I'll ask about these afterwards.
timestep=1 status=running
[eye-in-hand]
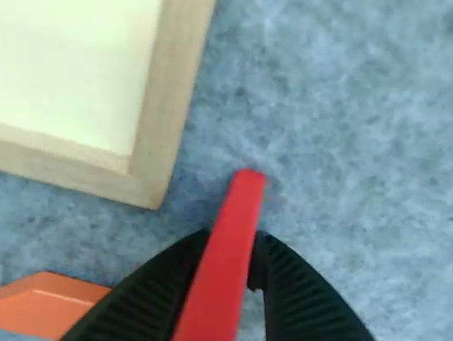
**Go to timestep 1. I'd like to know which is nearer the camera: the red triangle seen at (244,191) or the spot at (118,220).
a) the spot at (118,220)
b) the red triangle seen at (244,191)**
b) the red triangle seen at (244,191)

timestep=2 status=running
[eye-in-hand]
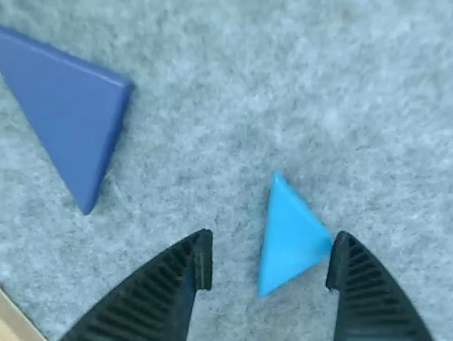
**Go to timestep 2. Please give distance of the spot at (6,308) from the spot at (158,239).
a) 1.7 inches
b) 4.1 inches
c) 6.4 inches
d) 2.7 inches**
d) 2.7 inches

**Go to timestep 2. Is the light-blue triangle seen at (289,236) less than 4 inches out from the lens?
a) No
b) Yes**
a) No

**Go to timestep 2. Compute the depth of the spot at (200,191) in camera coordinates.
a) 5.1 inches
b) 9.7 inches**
a) 5.1 inches

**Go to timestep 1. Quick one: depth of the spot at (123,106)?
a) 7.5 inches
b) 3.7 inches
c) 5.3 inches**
b) 3.7 inches

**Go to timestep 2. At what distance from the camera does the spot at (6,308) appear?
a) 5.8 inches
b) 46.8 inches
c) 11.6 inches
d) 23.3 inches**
a) 5.8 inches

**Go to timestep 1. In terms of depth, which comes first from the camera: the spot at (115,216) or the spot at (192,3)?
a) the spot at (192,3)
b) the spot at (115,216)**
a) the spot at (192,3)

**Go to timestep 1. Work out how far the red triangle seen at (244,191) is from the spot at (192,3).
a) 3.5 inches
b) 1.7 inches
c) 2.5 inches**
b) 1.7 inches

